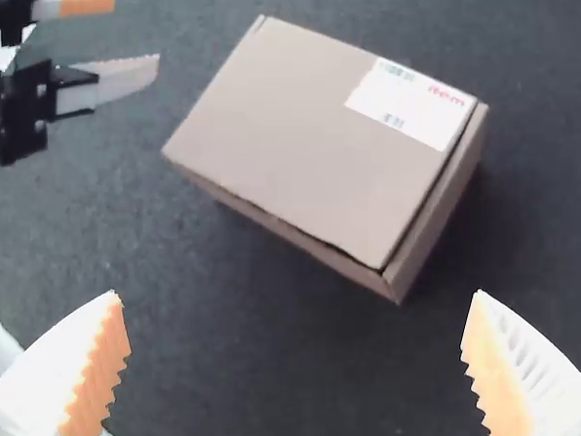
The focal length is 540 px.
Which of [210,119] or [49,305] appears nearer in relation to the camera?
[210,119]

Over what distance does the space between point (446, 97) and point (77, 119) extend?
373mm

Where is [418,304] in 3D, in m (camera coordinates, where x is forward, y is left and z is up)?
(0.365, -0.090, -0.061)

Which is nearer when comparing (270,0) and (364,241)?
(364,241)

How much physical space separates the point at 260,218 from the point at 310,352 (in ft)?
0.334

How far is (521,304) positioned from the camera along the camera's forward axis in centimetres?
34.4

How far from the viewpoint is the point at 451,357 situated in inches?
13.67

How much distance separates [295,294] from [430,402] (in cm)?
12.8

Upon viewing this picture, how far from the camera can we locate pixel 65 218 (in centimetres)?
47.2

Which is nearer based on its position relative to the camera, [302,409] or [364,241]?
[364,241]

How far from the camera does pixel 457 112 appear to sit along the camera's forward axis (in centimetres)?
30.0

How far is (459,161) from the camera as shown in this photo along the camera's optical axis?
30.0 cm

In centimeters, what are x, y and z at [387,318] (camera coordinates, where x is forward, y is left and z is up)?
(36.8, -6.8, -7.1)

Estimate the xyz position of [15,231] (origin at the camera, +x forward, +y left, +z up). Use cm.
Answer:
(48.8, 28.4, -1.3)

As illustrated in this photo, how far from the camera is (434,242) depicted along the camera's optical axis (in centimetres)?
36.0

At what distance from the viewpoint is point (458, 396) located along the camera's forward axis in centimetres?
33.7

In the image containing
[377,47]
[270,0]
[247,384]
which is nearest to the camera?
[247,384]

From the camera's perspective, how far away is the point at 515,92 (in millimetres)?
392

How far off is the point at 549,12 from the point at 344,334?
0.340 m

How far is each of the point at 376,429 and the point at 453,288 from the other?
0.373ft

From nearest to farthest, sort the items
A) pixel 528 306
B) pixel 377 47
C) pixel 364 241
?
1. pixel 364 241
2. pixel 528 306
3. pixel 377 47

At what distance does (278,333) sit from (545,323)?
0.646 feet

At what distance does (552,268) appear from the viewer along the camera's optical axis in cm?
34.5
